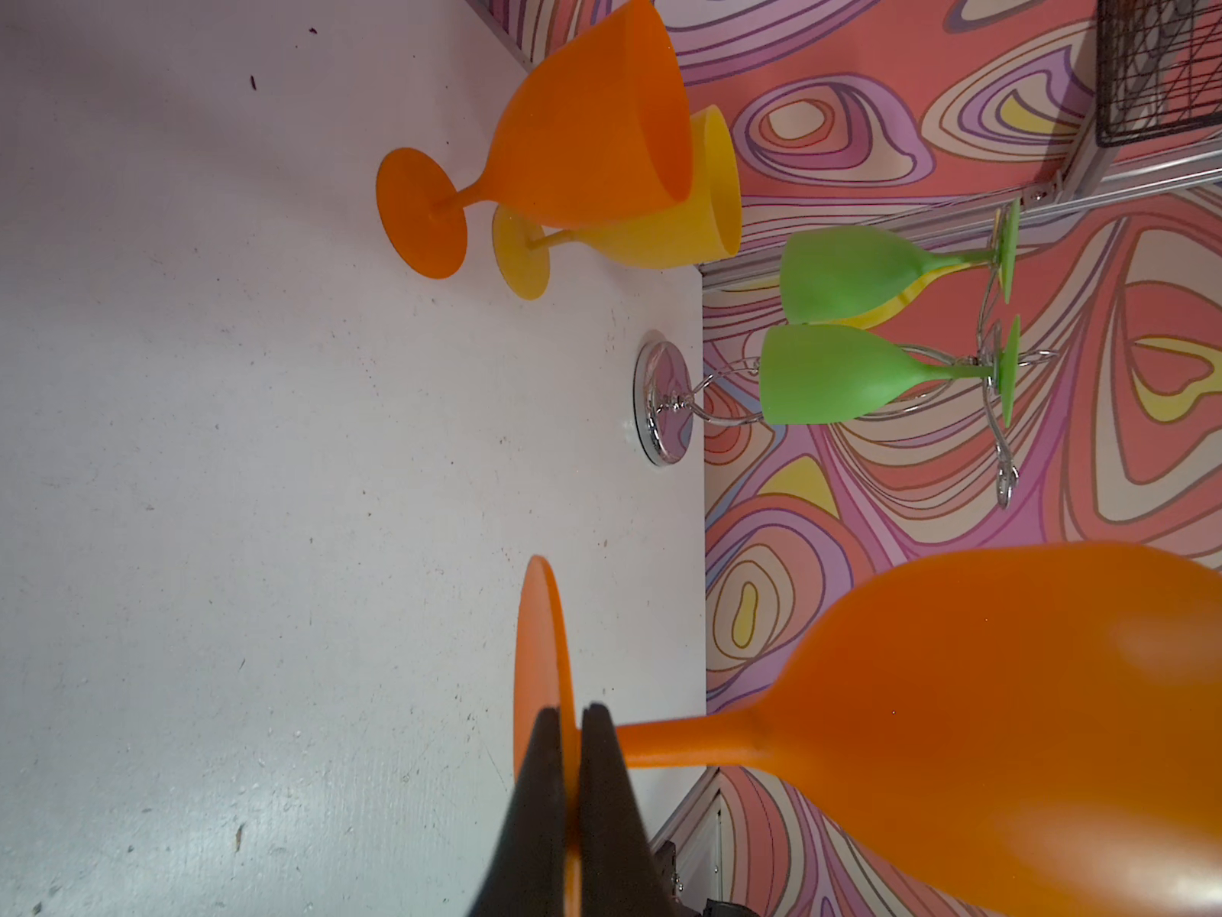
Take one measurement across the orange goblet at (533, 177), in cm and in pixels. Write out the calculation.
Real size ≈ 18.5 cm
Endpoints: (404, 260), (682, 84)
Size in pixels = √((682 − 404)² + (260 − 84)²) = 329 px
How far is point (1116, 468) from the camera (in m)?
0.589
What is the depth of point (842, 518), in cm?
73.8
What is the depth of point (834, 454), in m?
0.754
